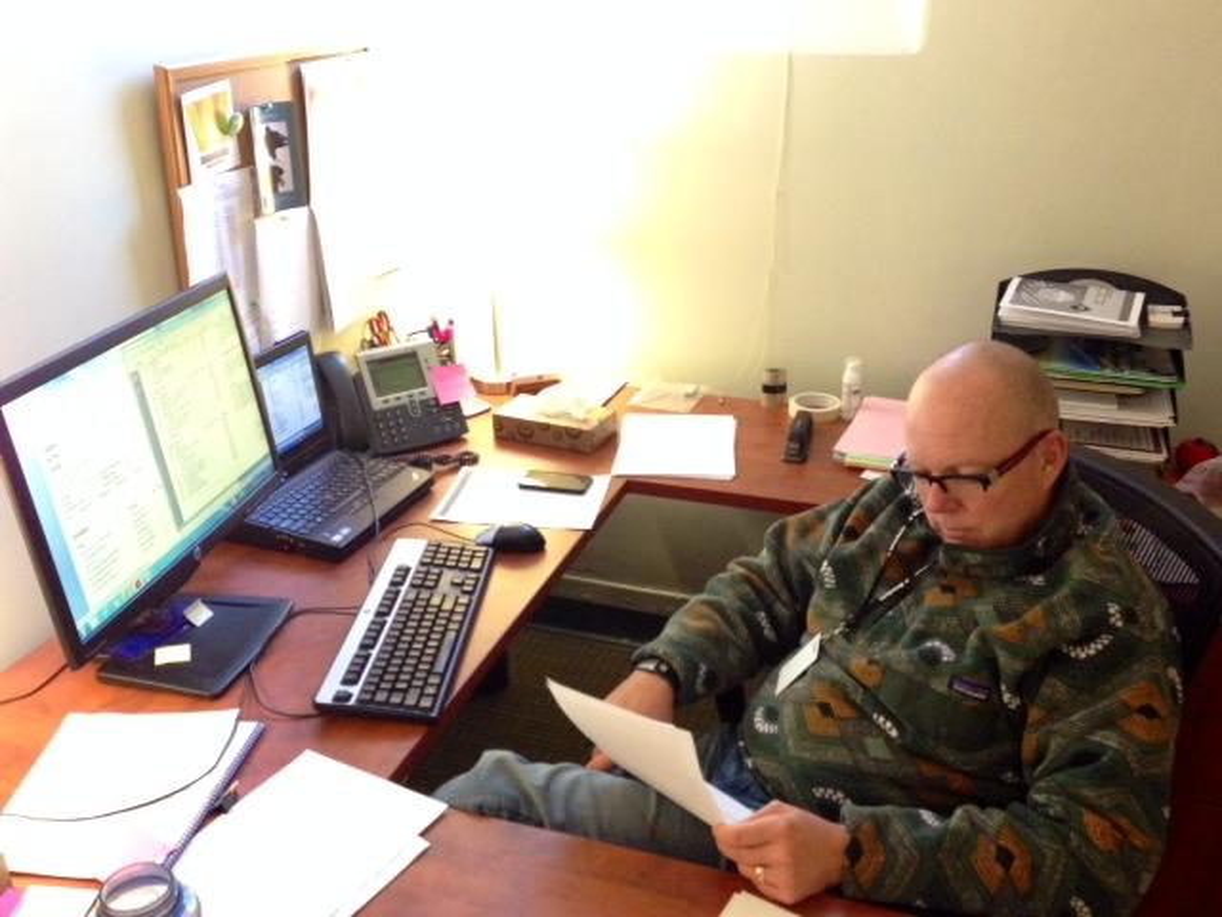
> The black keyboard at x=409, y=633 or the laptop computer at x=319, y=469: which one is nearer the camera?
The black keyboard
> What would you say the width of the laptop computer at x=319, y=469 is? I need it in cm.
~35.3 centimeters
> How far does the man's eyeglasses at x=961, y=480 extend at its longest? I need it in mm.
~203 millimeters
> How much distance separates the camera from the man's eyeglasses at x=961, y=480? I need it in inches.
~82.2 inches
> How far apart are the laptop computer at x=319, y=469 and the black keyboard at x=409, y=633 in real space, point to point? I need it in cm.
~54.4 centimeters
